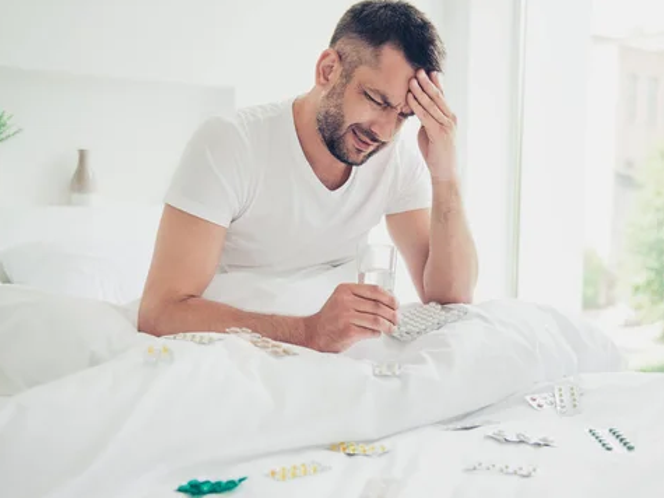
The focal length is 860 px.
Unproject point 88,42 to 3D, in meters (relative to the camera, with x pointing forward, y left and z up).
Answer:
(3.19, 0.89, 0.76)

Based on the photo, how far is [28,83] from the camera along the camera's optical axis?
10.6 ft

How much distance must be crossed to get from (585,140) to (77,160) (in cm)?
237

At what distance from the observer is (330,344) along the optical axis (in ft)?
4.74

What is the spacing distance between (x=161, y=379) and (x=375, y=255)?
1.55ft

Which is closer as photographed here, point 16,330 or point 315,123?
point 16,330

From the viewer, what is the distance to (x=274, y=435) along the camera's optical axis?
110 centimetres

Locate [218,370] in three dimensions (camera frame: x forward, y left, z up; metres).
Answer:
(1.13, 0.15, -0.16)

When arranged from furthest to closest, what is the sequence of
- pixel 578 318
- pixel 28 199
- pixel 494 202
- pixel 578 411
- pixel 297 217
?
pixel 494 202 → pixel 28 199 → pixel 297 217 → pixel 578 318 → pixel 578 411

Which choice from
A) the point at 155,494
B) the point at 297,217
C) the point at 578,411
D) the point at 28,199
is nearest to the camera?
the point at 155,494

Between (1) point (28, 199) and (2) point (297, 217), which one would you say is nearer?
(2) point (297, 217)

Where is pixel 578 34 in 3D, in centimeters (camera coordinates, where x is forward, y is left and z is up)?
(413, -119, 104)

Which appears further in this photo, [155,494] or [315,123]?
[315,123]

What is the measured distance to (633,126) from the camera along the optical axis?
396cm

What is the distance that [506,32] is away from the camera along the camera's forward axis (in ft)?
13.7

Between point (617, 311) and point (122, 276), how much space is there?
2.37 m

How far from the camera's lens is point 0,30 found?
303 centimetres

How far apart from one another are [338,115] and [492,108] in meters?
2.44

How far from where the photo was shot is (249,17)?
11.6ft

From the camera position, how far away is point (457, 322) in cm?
149

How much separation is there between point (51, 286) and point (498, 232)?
2.22 m

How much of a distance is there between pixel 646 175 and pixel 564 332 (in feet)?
8.60

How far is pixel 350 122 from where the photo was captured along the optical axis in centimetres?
184
